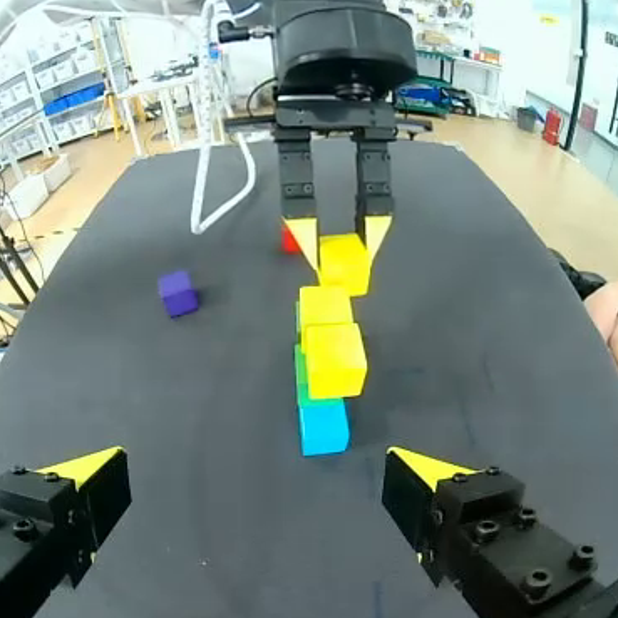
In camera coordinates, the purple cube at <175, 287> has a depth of 32.2 cm.
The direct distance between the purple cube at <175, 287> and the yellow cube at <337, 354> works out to 19.2 cm.
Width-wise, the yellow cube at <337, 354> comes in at 3.1 cm.
